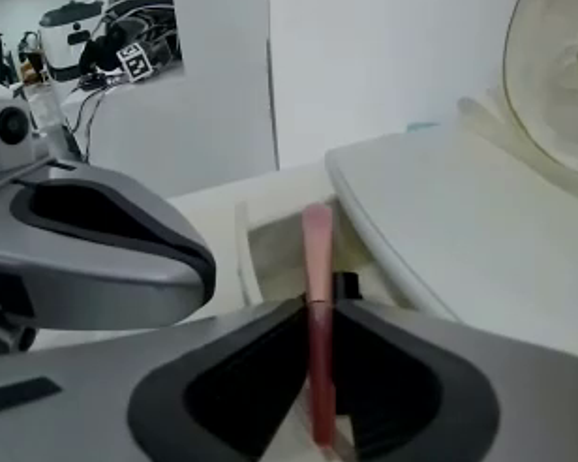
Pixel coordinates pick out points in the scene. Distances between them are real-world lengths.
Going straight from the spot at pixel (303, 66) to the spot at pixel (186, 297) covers 57.8 cm.
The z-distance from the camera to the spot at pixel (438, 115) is 25.4 cm.
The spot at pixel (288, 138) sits 79.3 cm from the camera.
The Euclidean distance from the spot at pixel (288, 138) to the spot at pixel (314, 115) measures 23.6 cm.
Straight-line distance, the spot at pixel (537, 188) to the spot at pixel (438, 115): 14.8 cm.
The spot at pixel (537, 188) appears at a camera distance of 14.2 cm.
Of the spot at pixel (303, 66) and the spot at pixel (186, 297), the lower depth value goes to the spot at pixel (186, 297).
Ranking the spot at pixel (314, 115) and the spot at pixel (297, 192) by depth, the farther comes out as the spot at pixel (314, 115).
